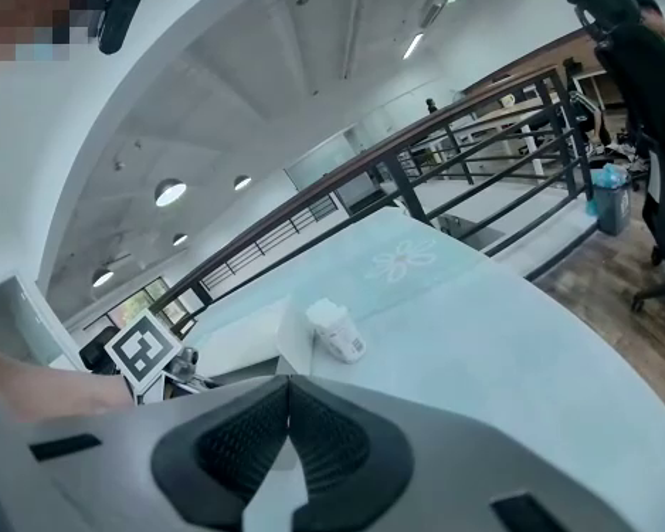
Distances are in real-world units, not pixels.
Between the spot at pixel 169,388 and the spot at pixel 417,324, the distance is 0.3 m.
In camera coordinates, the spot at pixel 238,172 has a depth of 5.7 m.
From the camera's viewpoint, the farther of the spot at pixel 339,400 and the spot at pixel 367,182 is the spot at pixel 367,182.
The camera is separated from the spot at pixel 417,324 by 0.3 m.
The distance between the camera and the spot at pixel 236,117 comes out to 4.0 m.
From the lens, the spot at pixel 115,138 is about 1.9 m away.
